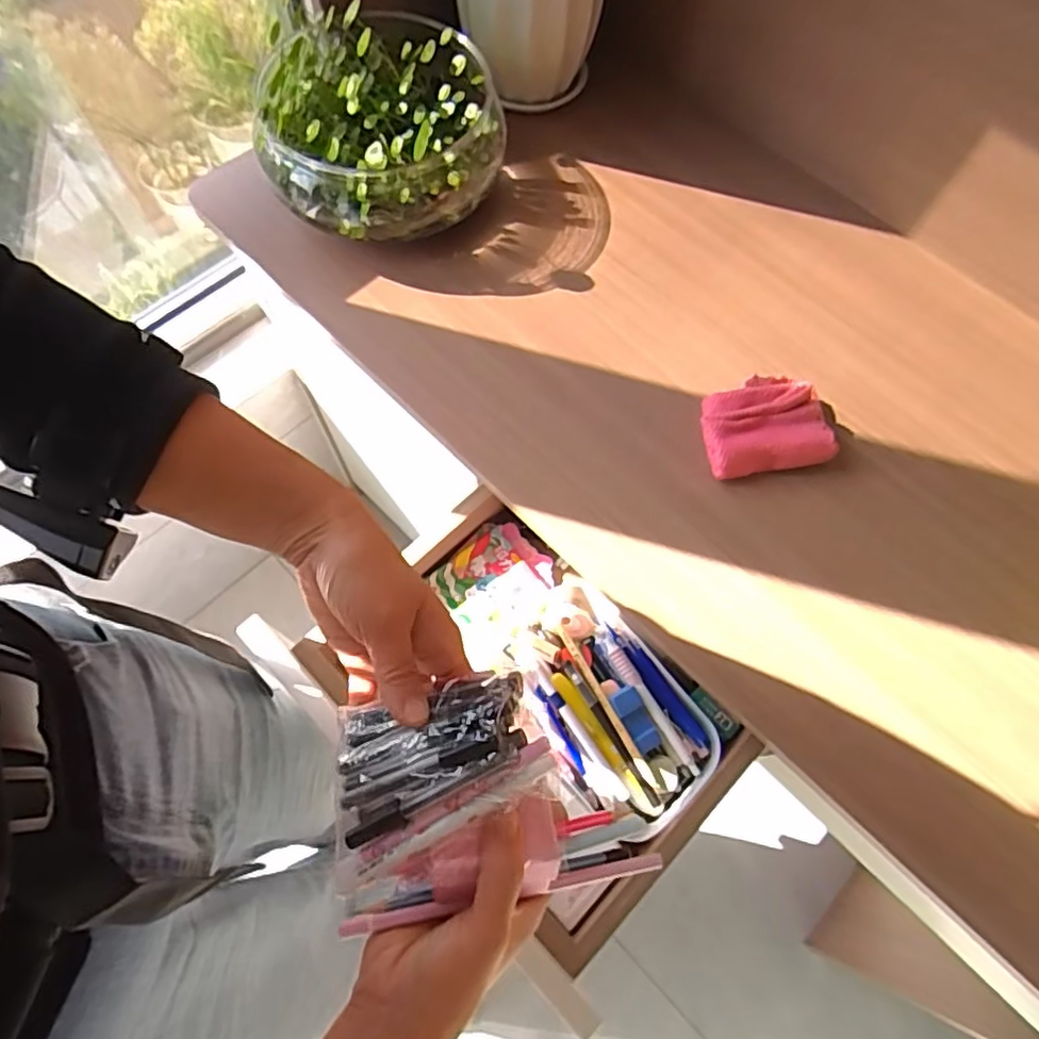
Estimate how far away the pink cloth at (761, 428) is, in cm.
57.3
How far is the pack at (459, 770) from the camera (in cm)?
31.7
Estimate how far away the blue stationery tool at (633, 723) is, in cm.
57.5
